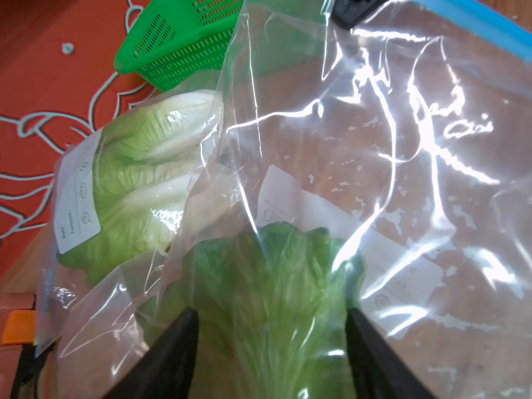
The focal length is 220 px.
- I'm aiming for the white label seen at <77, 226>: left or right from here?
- Left
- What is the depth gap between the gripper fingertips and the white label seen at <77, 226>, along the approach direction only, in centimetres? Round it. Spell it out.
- Eleven centimetres
